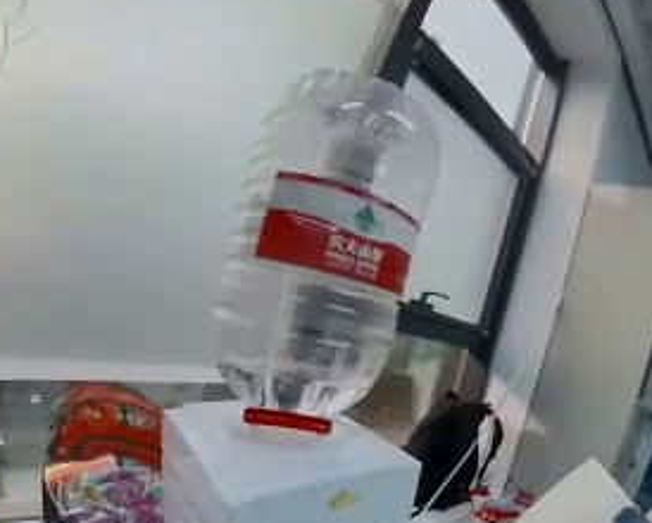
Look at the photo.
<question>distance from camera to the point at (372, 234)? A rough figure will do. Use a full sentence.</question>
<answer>From where the picture was taken, the point at (372, 234) is about 44 centimeters away.</answer>
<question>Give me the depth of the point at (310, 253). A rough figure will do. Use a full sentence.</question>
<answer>The point at (310, 253) appears at a camera distance of 42 centimeters.</answer>
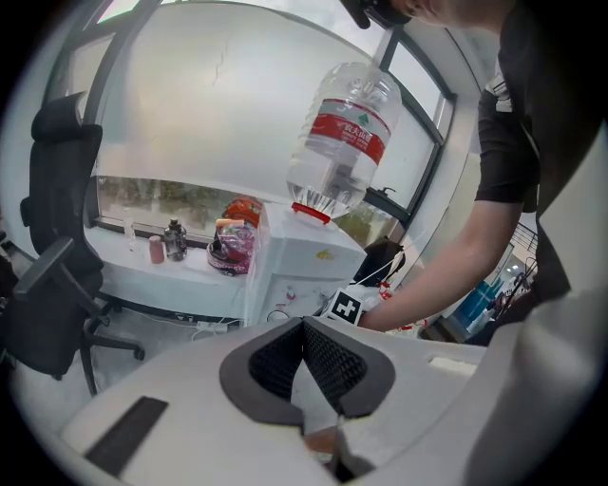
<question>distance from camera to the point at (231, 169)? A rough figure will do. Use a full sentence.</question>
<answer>From where the picture was taken, the point at (231, 169) is about 72 centimeters away.</answer>
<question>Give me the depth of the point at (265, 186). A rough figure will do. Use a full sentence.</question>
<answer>The point at (265, 186) appears at a camera distance of 82 centimeters.</answer>
